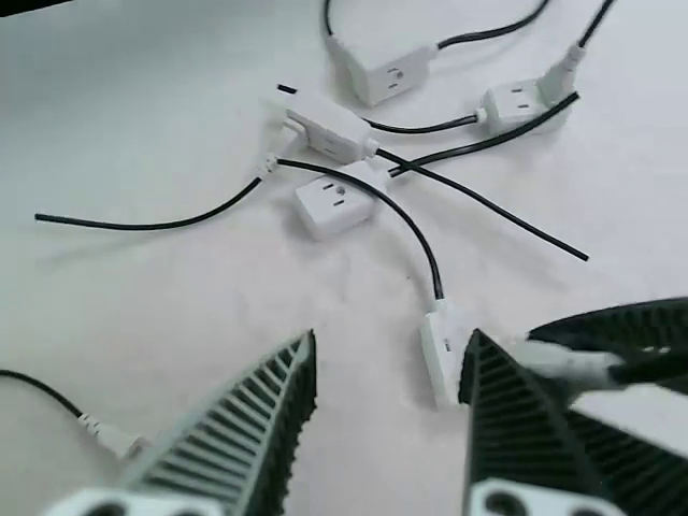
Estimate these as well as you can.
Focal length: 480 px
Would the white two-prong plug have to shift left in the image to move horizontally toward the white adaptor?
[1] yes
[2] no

1

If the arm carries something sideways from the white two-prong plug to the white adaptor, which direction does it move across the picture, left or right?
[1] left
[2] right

1

